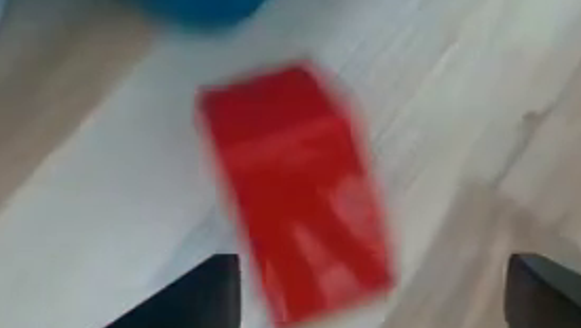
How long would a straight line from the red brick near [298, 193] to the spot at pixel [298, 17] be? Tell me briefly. The distance is about 7.1cm.
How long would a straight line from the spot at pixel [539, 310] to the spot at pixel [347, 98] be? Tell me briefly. The distance is about 10.6cm.
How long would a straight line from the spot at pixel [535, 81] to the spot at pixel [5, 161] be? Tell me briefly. The distance is about 14.6cm.
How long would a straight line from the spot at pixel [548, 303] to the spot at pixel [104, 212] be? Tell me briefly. The distance is about 12.2cm.
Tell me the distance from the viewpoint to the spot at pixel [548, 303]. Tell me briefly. Roughly 8.9cm from the viewpoint.
